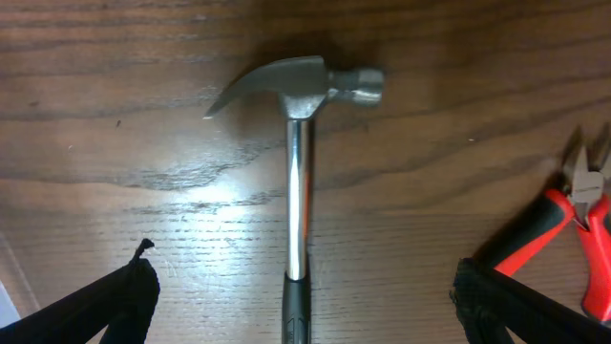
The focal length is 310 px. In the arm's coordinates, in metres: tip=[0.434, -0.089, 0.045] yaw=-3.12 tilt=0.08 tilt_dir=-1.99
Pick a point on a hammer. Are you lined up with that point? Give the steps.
Hammer: pixel (298, 172)
Where the gripper would land: (299, 207)
Gap right in the image ≈ 0.000 m
Gap up in the image ≈ 0.017 m
Image right, in the arm's axes = (cos(yaw), sin(yaw)) = (cos(-3.12), sin(-3.12)) = (-1.000, -0.022)
Image up, in the arm's axes = (-sin(yaw), cos(yaw)) = (0.022, -1.000)
Move = gap right × image right + gap up × image up = 0.000 × (-1.000, -0.022) + 0.017 × (0.022, -1.000) = (0.000, -0.017) m
New position = tip + move = (0.434, -0.089) + (0.000, -0.017) = (0.434, -0.106) m
Distance to move = √(0.000² + (-0.017)²) = 0.017 m
Lined up (within 0.02 m)? 0.017 < 0.02, so yes
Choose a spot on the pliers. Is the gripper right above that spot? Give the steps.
Pliers: pixel (563, 220)
Where the gripper would land: (299, 207)
Gap right in the image ≈ 0.118 m
Gap up in the image ≈ -0.003 m
Image right, in the arm's axes = (cos(yaw), sin(yaw)) = (cos(-3.12), sin(-3.12)) = (-1.000, -0.022)
Image up, in the arm's axes = (-sin(yaw), cos(yaw)) = (0.022, -1.000)
Move = gap right × image right + gap up × image up = 0.118 × (-1.000, -0.022) + (-0.003) × (0.022, -1.000) = (-0.118, 0.000) m
New position = tip + move = (0.434, -0.089) + (-0.118, 0.000) = (0.316, -0.089) m
Distance to move = √((-0.118)² + 0.000²) = 0.118 m
Lined up (within 0.02 m)? 0.118 ≥ 0.02, so no
